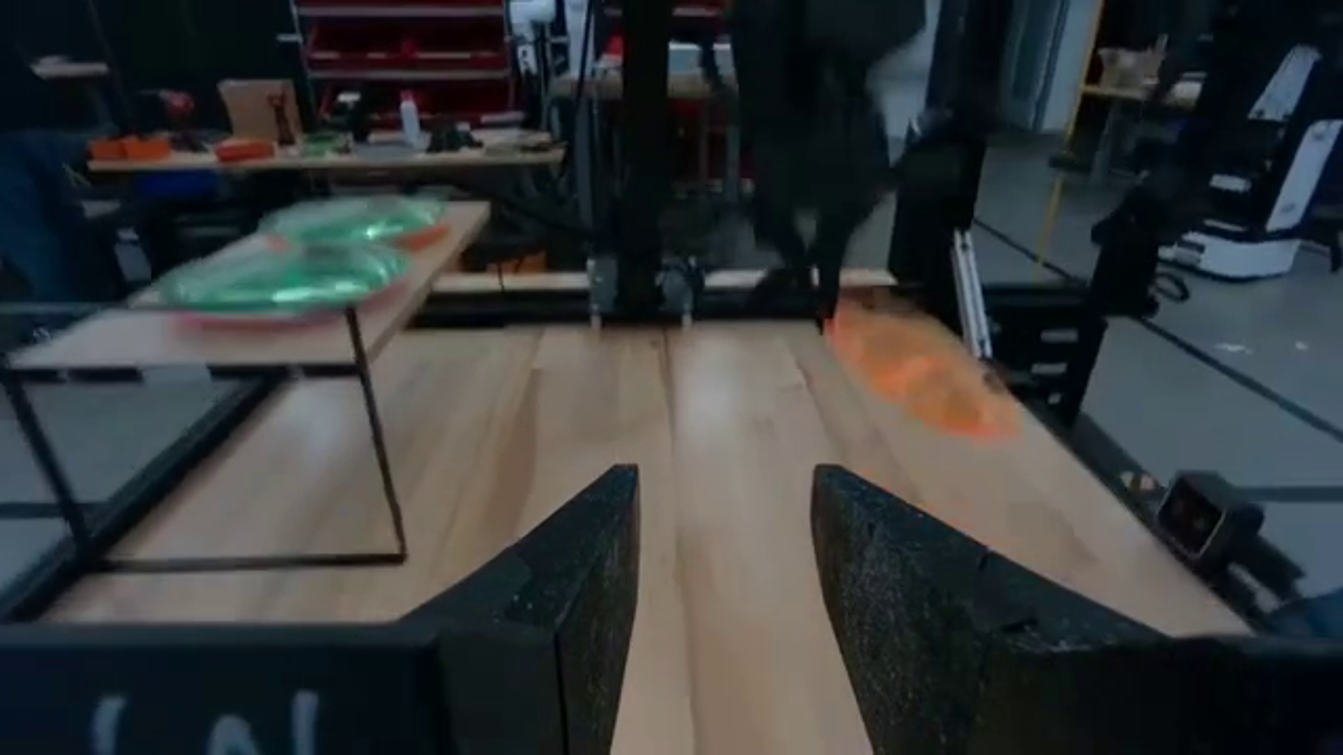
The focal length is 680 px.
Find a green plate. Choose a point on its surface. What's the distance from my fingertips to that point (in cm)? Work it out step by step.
Where the fingertips would meet: pixel (739, 503), depth ≈ 11.0 cm
Green plate: pixel (361, 219), depth ≈ 61.4 cm
Forward = object depth − fingertip depth = 61.4 − 11.0 = 50.4 cm
Right of the fingertips ≈ -29.5 cm
Down from the fingertips ≈ -16.9 cm
Distance = √(forward² + right² + down²) = √(50.4² + (-29.5)² + (-16.9)²) = 60.8 cm
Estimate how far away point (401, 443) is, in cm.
57.7
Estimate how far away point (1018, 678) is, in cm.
5.5
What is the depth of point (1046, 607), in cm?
6.2
